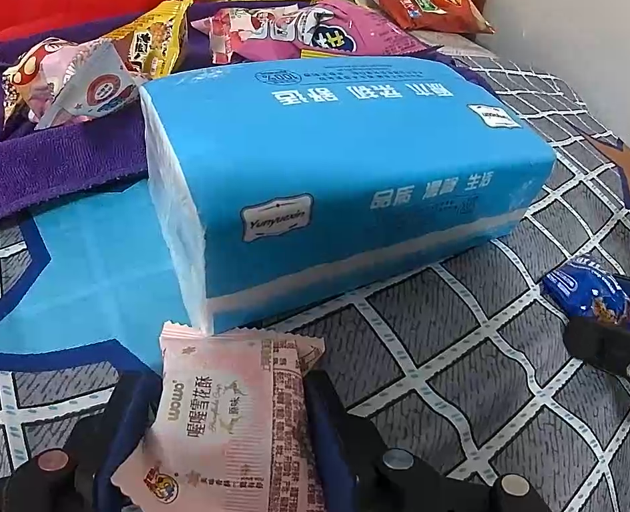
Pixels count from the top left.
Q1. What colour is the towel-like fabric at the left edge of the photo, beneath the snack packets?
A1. The towel-like fabric is purple.

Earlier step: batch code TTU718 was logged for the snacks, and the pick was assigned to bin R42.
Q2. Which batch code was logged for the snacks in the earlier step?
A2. The batch code logged for the snacks was TTU718.

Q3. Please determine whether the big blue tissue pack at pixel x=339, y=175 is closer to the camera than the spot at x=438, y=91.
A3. yes

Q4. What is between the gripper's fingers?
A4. A pale pink snack packet with Chinese writing on it is between the gripper's fingers.

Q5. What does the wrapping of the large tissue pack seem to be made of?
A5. Thin, flexible plastic film

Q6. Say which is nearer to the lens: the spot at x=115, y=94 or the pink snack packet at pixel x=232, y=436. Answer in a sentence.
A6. Between the spot at x=115, y=94 and the pink snack packet at pixel x=232, y=436, the lens is nearest to the pink snack packet at pixel x=232, y=436.

